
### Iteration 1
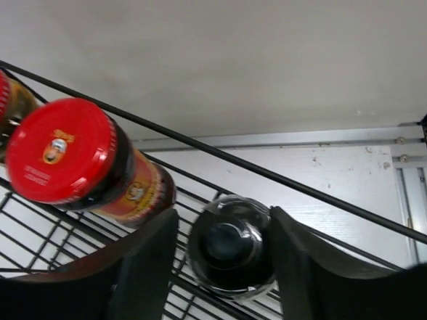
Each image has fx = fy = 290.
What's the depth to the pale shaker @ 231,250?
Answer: approx. 5.7 inches

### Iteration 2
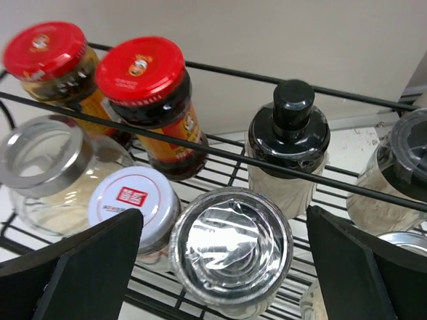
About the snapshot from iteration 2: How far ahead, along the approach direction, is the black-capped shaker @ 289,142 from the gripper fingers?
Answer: approx. 2.4 inches
